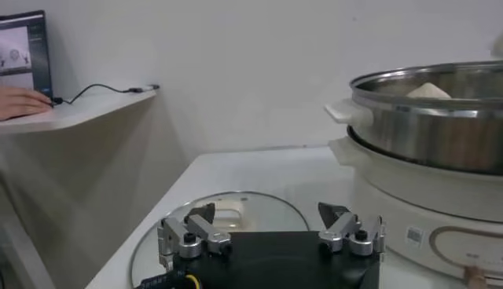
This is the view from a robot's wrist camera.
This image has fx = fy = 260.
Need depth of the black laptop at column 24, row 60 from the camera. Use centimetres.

The depth is 74.3 cm.

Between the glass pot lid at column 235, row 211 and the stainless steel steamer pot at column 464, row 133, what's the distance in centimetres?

roughly 29.9 cm

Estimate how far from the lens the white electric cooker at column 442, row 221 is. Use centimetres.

Roughly 28.3 cm from the viewpoint.

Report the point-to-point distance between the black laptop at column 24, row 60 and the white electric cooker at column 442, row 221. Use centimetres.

Approximately 104.4 cm.

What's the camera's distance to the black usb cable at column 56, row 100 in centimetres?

Around 65.5 cm.

